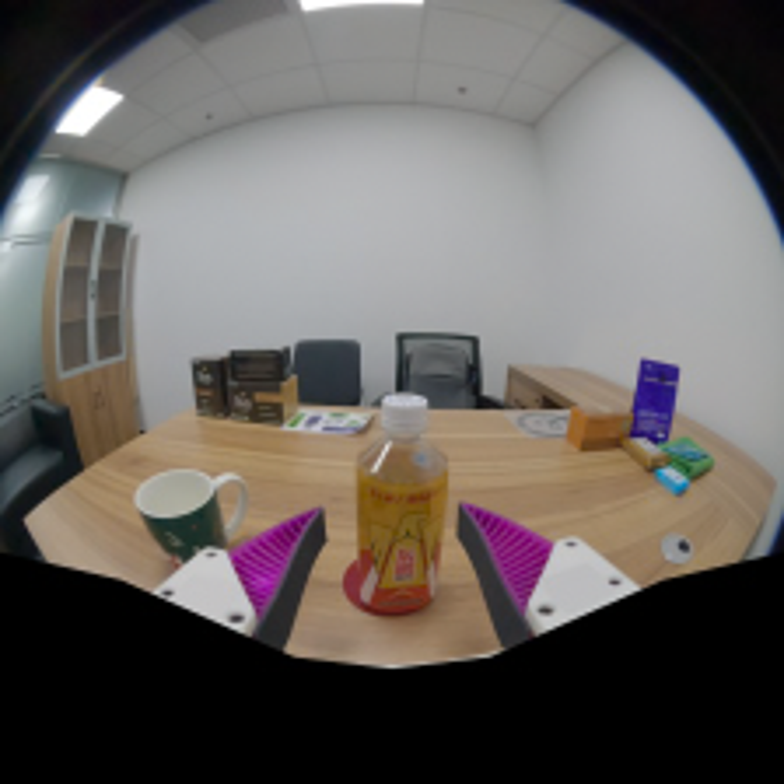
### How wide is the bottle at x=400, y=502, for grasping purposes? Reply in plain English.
Somewhere near 5.3cm.

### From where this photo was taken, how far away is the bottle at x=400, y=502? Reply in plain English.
Maybe 16.7cm.

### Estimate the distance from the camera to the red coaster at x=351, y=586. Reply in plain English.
The red coaster at x=351, y=586 sits about 22.9cm away.

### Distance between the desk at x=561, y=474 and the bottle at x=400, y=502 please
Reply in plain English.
Best guess: 40.0cm.

